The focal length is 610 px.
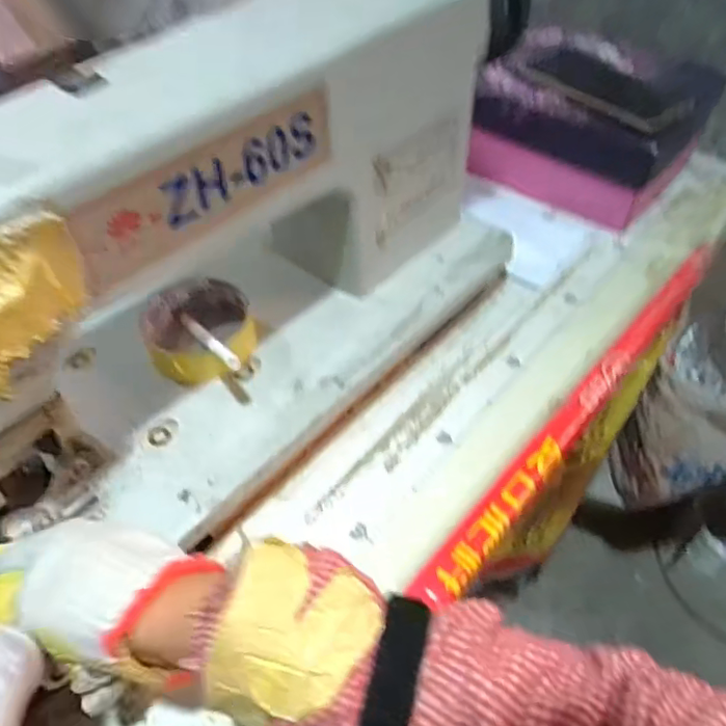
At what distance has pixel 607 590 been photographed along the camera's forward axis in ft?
3.759

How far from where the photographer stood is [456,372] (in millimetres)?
512

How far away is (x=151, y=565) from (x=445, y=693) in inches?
5.54

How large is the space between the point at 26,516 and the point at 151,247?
187 millimetres

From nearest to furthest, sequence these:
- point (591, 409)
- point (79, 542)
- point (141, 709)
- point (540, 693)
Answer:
point (540, 693) → point (79, 542) → point (141, 709) → point (591, 409)

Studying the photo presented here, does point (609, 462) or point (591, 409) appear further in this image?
point (609, 462)

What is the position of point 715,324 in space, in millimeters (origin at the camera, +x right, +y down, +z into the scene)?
(506, -55, 886)

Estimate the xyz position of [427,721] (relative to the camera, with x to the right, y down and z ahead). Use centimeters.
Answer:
(2.5, 13.9, 23.7)

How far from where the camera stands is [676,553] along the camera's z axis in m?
1.203

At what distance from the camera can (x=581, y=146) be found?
0.618 metres

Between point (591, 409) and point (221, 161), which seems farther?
point (591, 409)

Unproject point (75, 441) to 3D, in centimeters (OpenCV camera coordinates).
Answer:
(-17.6, 4.8, 36.7)

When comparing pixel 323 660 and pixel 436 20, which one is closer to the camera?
pixel 323 660

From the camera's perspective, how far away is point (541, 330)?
1.802 ft

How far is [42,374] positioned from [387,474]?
245 mm

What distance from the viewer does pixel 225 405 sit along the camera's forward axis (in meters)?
0.422

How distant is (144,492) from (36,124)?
0.714 ft

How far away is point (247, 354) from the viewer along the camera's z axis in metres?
0.444

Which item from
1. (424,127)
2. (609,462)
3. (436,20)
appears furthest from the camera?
(609,462)

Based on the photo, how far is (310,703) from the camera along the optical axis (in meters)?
0.242

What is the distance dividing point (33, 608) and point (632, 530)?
1193 millimetres

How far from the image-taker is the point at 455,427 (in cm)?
47.8

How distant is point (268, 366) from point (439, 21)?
26.0cm
